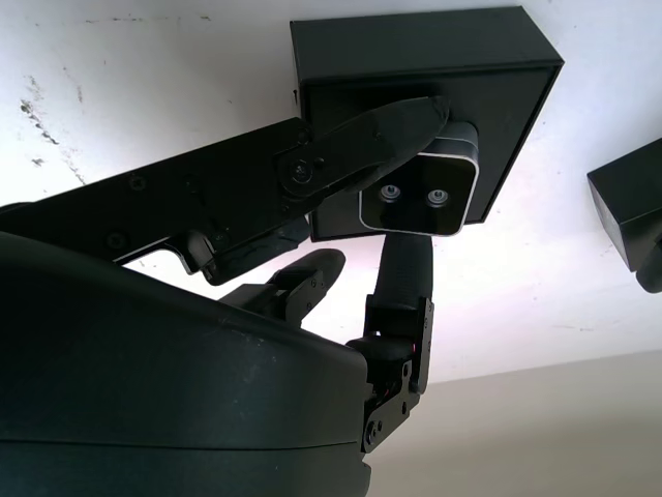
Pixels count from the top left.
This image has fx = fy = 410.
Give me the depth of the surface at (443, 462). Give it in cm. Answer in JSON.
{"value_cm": 93.9}
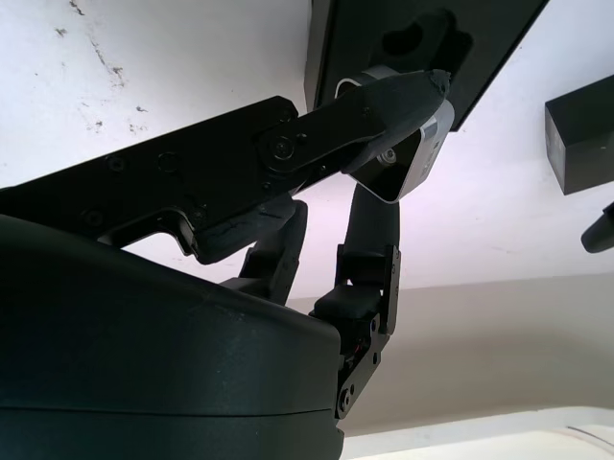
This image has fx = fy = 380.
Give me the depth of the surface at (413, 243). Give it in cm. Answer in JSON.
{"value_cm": 50.6}
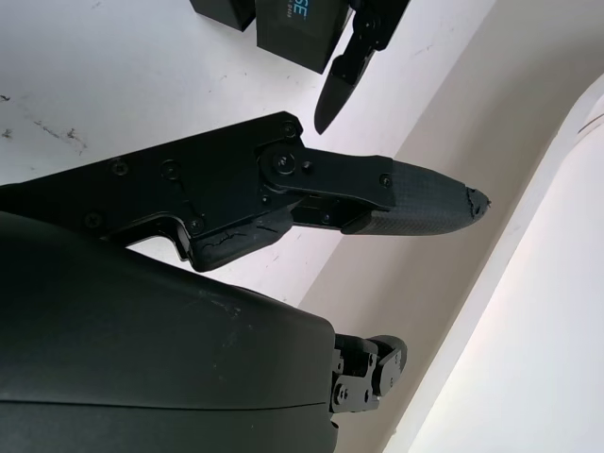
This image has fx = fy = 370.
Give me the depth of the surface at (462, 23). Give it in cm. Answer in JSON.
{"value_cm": 68.9}
